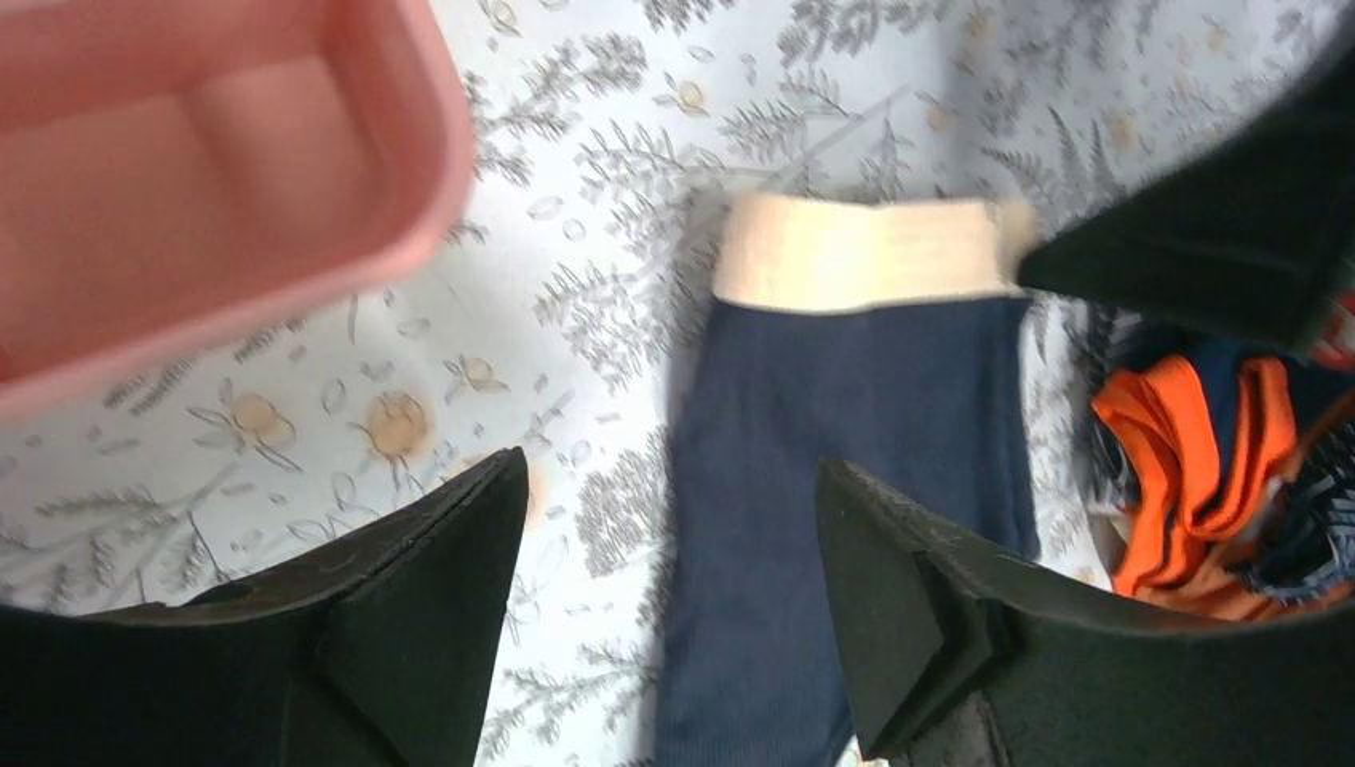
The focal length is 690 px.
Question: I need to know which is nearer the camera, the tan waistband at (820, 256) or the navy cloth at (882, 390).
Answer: The tan waistband is closest.

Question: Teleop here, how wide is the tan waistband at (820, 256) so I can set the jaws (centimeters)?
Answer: That'd be about 3.6 cm.

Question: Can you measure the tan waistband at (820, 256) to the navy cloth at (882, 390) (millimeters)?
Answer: Roughly 68 mm in a straight line.

